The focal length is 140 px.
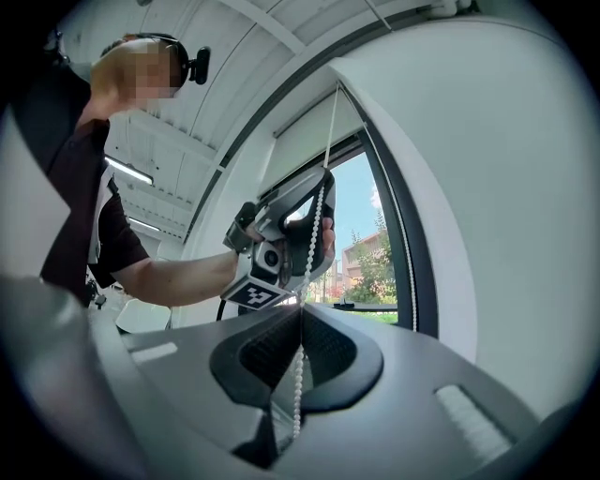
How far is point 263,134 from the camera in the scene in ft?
3.34

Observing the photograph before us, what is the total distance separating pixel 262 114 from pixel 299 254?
1.55 metres

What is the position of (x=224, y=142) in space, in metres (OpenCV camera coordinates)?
(-0.872, -1.046, 1.247)

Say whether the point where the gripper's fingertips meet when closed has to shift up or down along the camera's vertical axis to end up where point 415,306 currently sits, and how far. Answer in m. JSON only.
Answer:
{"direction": "down", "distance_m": 0.084}

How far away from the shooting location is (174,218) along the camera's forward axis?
3138 millimetres

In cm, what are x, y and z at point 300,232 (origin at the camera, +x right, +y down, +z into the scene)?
(-0.5, -0.9, 17.6)

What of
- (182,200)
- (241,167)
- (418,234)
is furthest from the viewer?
(182,200)

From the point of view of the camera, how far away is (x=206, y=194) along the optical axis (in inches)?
83.90

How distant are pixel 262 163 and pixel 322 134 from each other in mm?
526

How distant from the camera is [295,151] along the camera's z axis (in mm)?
711

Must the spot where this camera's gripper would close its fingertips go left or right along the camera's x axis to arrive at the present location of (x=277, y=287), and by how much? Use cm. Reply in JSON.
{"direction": "left", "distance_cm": 2.6}

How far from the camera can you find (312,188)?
5.74 inches

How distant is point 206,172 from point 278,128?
1491 mm

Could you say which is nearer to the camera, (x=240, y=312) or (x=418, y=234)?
(x=418, y=234)

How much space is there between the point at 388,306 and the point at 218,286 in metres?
0.61

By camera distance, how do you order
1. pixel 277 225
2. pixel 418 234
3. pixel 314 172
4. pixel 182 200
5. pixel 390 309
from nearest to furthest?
pixel 314 172 → pixel 277 225 → pixel 418 234 → pixel 390 309 → pixel 182 200

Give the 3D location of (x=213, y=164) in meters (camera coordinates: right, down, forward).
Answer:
(-1.173, -0.957, 1.512)

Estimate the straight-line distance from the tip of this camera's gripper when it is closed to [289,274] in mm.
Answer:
62

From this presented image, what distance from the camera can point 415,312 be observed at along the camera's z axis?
0.23 m

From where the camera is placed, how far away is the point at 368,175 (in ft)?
1.90

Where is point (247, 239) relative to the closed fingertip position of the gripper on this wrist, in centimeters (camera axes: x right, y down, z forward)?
(-6.4, -5.2, 6.0)

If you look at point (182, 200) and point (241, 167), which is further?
point (182, 200)

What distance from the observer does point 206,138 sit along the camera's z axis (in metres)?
1.32

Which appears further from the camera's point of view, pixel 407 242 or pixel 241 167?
pixel 241 167

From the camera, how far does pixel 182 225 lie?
139.15 inches

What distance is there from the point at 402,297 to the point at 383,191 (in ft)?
0.93

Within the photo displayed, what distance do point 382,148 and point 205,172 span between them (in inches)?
94.38
